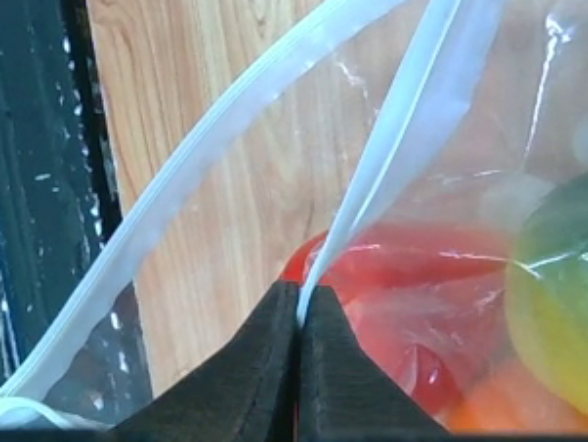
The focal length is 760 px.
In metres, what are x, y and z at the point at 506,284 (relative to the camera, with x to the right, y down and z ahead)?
(0.065, 0.019, 0.230)

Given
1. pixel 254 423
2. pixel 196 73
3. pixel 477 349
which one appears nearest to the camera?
pixel 254 423

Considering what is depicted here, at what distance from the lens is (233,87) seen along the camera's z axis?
286 mm

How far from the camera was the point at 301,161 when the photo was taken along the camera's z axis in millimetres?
285

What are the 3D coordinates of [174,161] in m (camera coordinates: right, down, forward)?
(-0.047, -0.024, 0.306)

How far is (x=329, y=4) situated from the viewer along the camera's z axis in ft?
0.863

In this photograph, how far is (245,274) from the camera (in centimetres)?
30.5

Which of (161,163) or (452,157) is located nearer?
(452,157)

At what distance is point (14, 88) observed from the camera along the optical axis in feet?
1.123

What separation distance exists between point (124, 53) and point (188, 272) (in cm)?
9.3

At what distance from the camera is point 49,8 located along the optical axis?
12.83 inches

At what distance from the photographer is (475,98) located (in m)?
0.253

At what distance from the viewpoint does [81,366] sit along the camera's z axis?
35.6 centimetres

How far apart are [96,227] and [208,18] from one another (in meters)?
0.107

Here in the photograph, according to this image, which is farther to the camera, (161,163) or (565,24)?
(161,163)

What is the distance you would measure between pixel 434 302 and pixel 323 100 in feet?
0.278

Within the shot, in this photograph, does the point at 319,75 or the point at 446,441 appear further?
the point at 319,75

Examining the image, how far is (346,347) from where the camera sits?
0.109 m

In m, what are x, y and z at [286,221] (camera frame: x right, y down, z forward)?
(-0.003, 0.000, 0.292)

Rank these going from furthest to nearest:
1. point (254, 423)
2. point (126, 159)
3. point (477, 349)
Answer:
point (126, 159)
point (477, 349)
point (254, 423)

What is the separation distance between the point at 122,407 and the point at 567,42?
245 millimetres

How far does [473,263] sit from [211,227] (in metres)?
0.114
